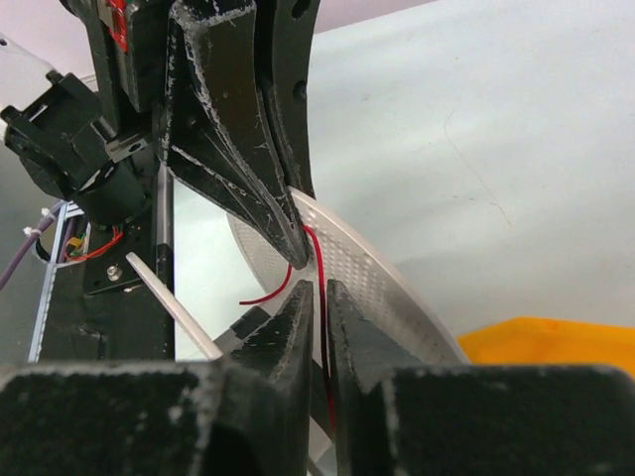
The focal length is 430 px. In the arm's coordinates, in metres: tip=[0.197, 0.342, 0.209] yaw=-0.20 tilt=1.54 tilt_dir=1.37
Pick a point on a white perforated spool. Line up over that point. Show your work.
White perforated spool: at (392, 306)
Going straight down, the gripper lands at: (364, 428)
Offset right in the image ≈ 0.024 m
Offset up in the image ≈ 0.002 m
Image right, in the arm's axes = (cos(yaw), sin(yaw)) = (cos(-0.20), sin(-0.20)) = (0.980, -0.199)
Image up, in the arm's axes = (-sin(yaw), cos(yaw)) = (0.199, 0.980)
Move = offset right * image right + offset up * image up = 0.024 * (0.980, -0.199) + 0.002 * (0.199, 0.980) = (0.024, -0.003) m
Goal = tip + move = (0.197, 0.342) + (0.024, -0.003) = (0.221, 0.339) m
Distance to move = sqrt(0.024^2 + (-0.003)^2) = 0.024 m
Lined up to begin with (within 0.02 m)? 0.024 >= 0.02, so no
